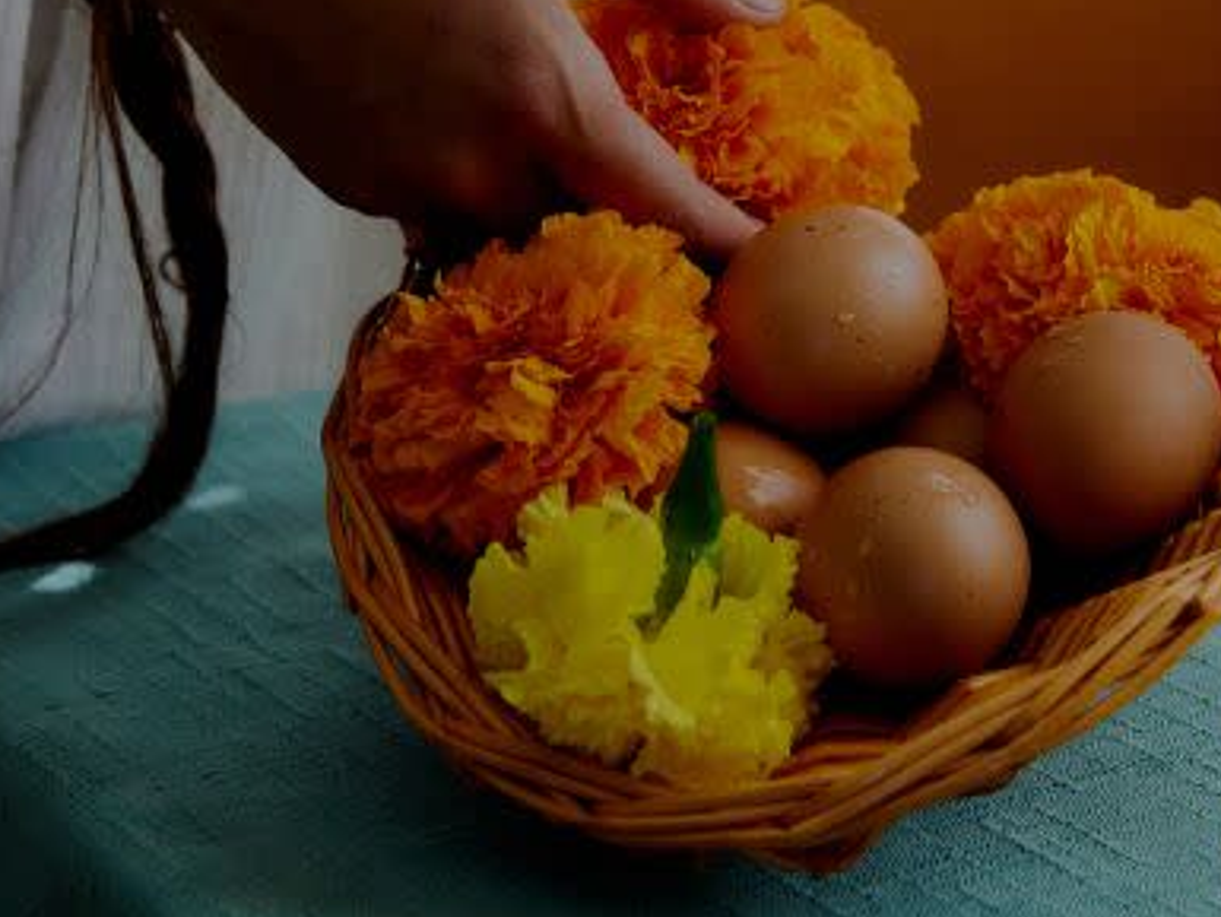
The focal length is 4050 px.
Q1. how far is the wicker basket at pixel (x=1086, y=629) from the brown egg at pixel (x=914, y=566) in real life
(in metres)
A1. around 0.04 meters

Q2. Let me know the depth of the point at (x=648, y=369). (in metres)
A2. around 0.84 meters

Q3. Estimate the true distance between the point at (x=962, y=832) and the point at (x=540, y=376). (in metres)
A3. around 0.13 meters

Q4. Quick sanity check: the brown egg at pixel (x=914, y=566) more than 1.6 meters out from the camera? Yes or no?
A4. no

Q5. Please report the distance between the lens and the wicker basket. (in metres)
A5. around 0.81 meters

Q6. The point at (x=962, y=832) or the point at (x=1064, y=14): which one is nearer the camera?
A6. the point at (x=962, y=832)

Q7. What's the as-the-crow-flies distance from the point at (x=648, y=369) to the point at (x=1064, y=14), in metres?
A7. around 0.73 meters

Q8. Give me the depth of the point at (x=540, y=376). (in metres)
A8. around 0.84 meters

